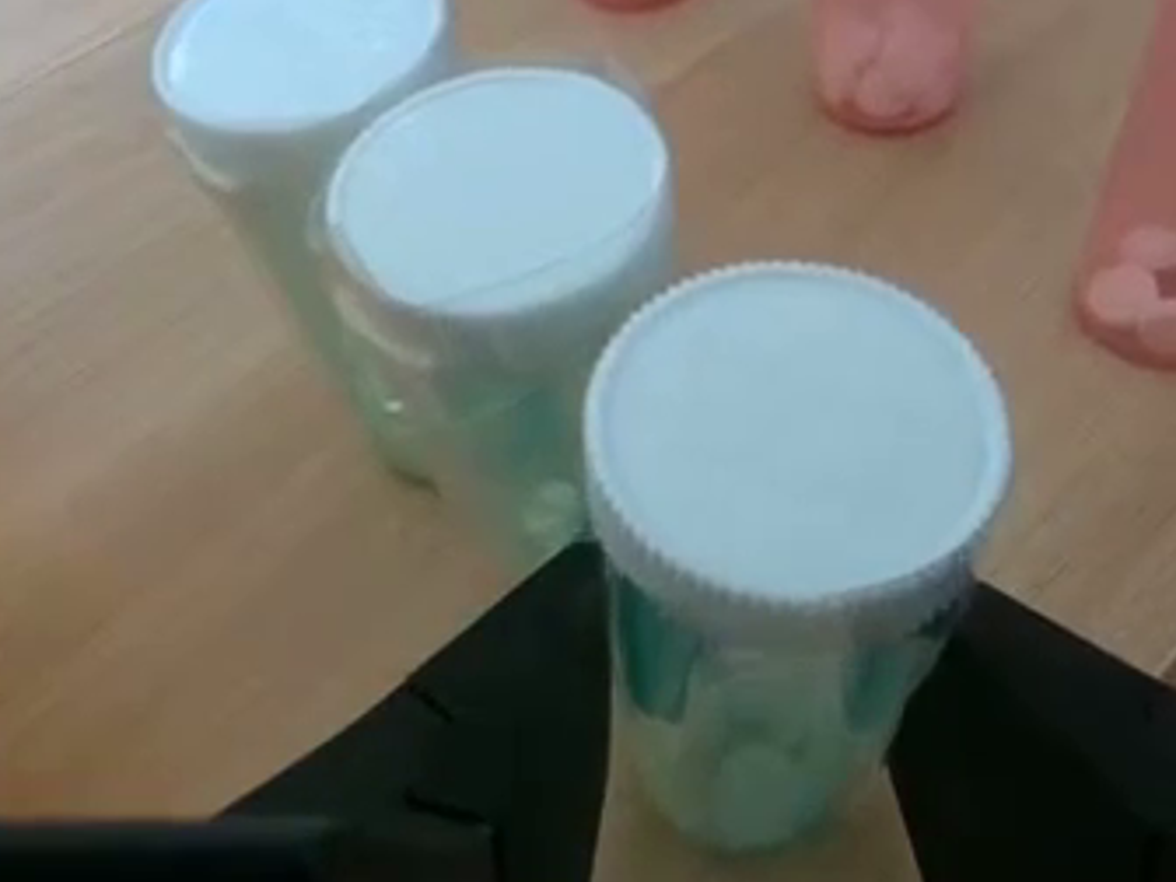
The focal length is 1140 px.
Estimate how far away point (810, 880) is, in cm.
11.3
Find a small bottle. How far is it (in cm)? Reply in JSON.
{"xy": [502, 211], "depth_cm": 8.2}
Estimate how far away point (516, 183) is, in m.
0.084
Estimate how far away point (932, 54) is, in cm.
16.2
